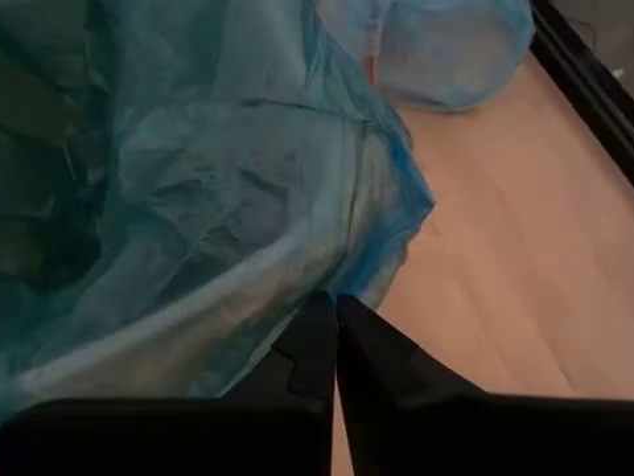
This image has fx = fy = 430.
- camera range to the spot at (85,419): 3.3 centimetres
- camera range to the spot at (111,430): 3.3 centimetres
- camera range to the spot at (406,315): 39.5 centimetres
- camera range to the spot at (507,58): 42.2 centimetres
